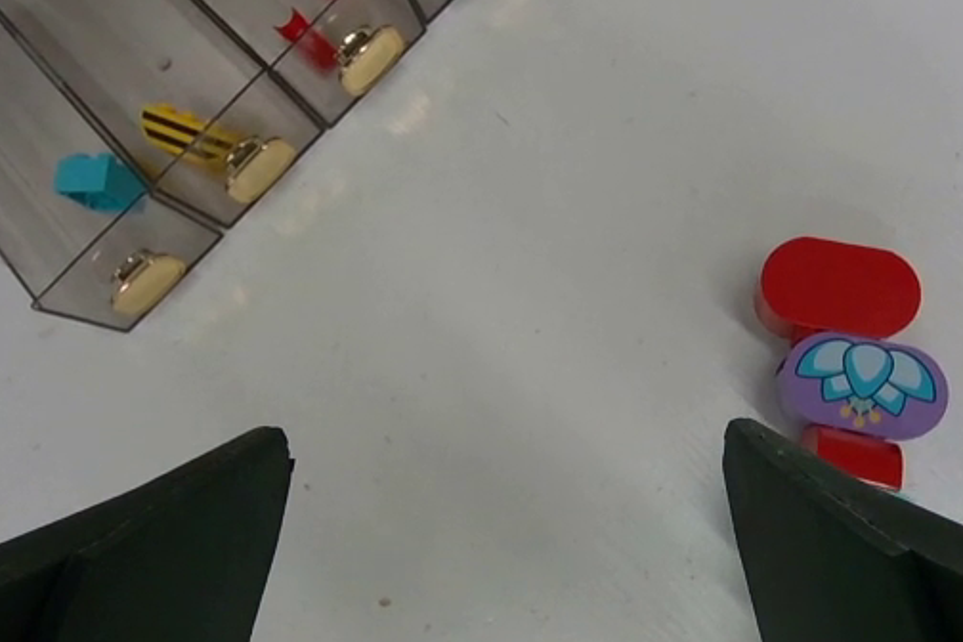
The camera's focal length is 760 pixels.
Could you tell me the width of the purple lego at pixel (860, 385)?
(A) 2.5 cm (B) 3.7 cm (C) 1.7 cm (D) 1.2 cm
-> B
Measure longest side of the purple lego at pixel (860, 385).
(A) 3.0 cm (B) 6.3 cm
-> B
